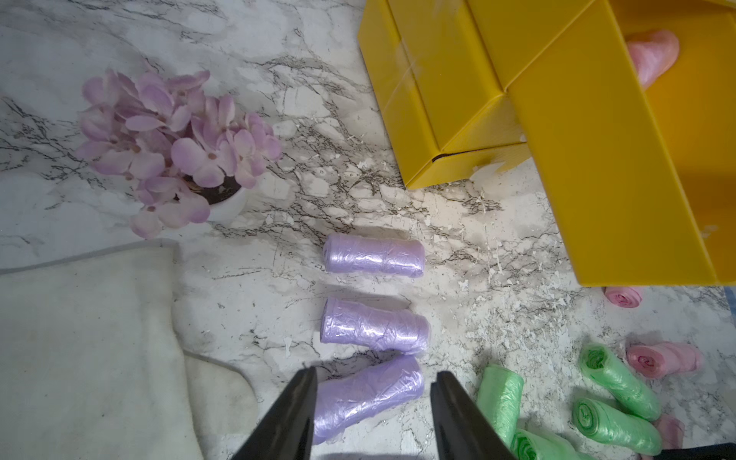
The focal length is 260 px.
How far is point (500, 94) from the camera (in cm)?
17.8
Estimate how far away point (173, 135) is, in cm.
14.5
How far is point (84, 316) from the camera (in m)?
0.186
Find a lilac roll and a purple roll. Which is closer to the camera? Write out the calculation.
Lilac roll: at (354, 253), depth ≈ 24.0 cm
Purple roll: at (351, 398), depth ≈ 21.1 cm
Compare the depths: 21.1 < 24.0
Closer: purple roll
